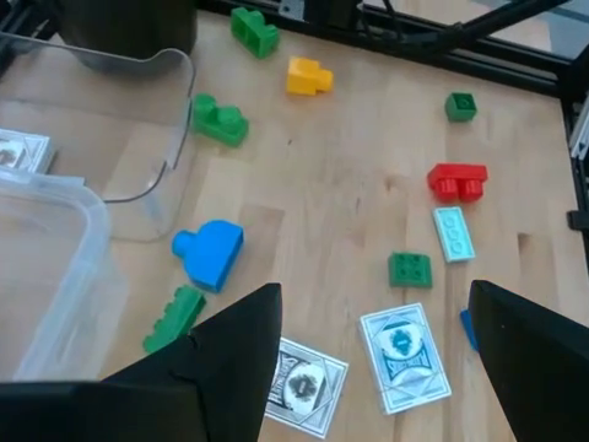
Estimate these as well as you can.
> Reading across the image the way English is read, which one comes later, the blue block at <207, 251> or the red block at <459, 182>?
the red block
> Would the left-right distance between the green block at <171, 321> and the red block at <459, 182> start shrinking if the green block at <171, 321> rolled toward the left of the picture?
no
